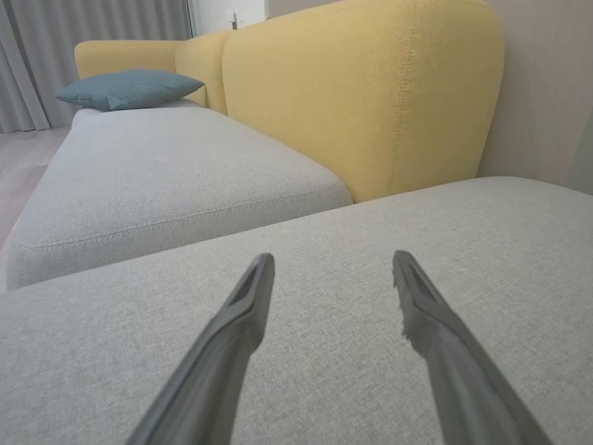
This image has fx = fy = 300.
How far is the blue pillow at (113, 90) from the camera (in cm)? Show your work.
True span ≈ 67.2 cm
Endpoints: (55, 95), (203, 83)
Span in the image = √((203 - 55)² + (95 - 83)²) = 148 px
Distance = focal length · true span / span in the image = 300 · 67.2 / 148 = 136.2 cm
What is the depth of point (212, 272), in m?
0.26
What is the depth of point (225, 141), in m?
0.74
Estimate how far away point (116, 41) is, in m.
2.10
